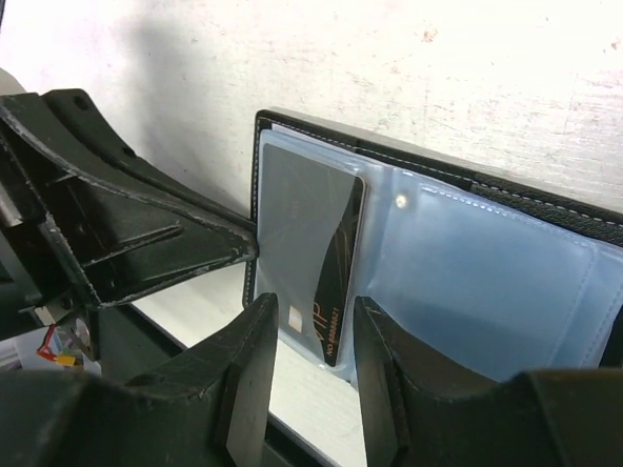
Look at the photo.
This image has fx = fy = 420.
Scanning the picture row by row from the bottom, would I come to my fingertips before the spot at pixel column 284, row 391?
No.
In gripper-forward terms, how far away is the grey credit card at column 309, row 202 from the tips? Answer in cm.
3.7
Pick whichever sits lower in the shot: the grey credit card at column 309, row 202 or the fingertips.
The fingertips.
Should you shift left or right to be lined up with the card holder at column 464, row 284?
right
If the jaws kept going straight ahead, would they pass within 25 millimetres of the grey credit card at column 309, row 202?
Yes.
